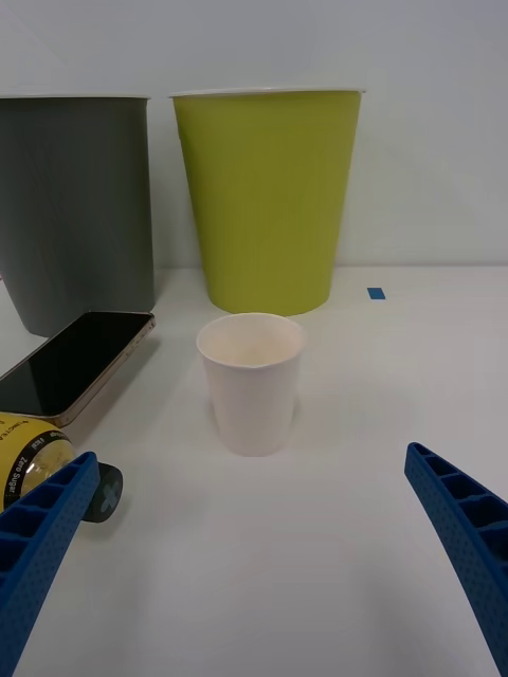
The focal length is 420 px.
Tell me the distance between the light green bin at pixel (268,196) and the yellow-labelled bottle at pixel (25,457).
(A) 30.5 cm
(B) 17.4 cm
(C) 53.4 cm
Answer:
A
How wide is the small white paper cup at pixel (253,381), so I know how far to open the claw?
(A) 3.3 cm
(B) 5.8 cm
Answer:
B
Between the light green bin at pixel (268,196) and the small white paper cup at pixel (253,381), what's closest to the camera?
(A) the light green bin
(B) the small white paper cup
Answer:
B
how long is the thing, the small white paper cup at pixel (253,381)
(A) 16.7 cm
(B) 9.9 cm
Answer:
B
